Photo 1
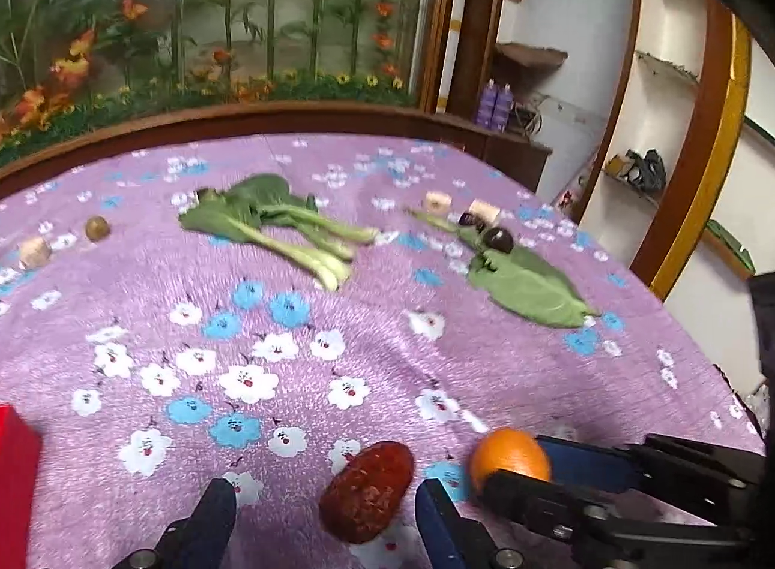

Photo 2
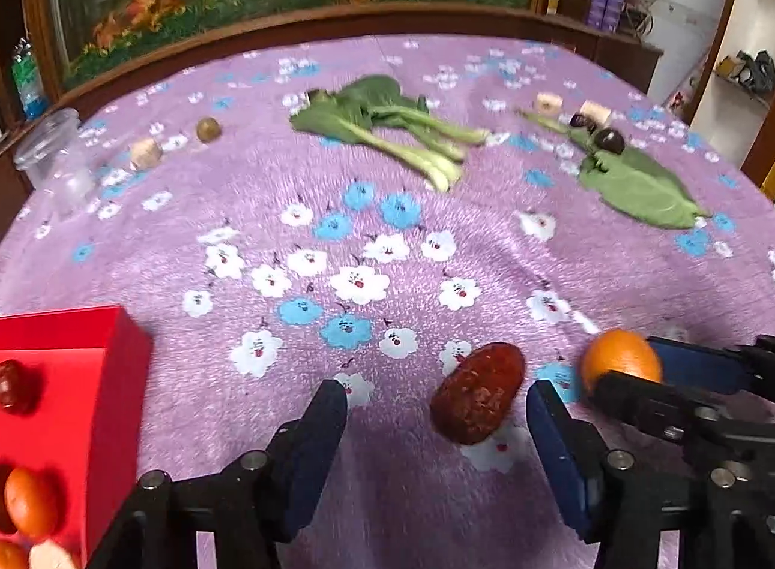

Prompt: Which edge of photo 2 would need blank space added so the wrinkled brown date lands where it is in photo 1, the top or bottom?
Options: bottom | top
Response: top

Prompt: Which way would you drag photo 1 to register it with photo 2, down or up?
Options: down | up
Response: up

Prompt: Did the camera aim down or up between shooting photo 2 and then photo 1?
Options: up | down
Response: up

